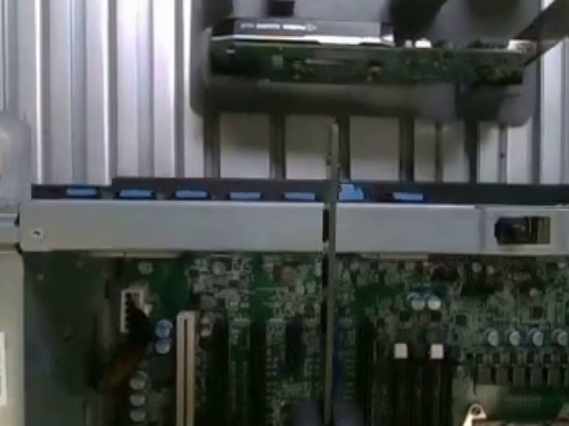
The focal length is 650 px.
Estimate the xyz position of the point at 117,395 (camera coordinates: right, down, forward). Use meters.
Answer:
(-0.096, 0.105, 0.364)

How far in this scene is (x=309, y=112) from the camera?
39.0cm

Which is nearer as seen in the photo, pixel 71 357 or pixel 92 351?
pixel 71 357

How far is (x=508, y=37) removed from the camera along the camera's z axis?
396 millimetres

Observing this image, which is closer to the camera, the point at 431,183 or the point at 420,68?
the point at 420,68

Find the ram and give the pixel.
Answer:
[331, 265]

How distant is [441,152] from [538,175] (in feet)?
0.21

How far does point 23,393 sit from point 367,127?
0.827ft

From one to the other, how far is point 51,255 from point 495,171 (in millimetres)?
270

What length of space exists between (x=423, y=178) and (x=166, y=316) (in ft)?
0.57

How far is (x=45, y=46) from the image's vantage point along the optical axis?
1.253ft

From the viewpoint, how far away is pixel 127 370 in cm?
30.3

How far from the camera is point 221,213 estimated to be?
22.0 centimetres

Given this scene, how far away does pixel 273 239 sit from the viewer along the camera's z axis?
0.22 m

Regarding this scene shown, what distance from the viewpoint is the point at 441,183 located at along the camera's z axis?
15.31 inches

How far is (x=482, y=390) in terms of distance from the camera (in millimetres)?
379

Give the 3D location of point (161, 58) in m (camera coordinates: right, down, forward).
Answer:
(-0.073, -0.091, 0.386)

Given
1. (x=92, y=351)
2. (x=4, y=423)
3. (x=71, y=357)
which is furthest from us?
(x=92, y=351)
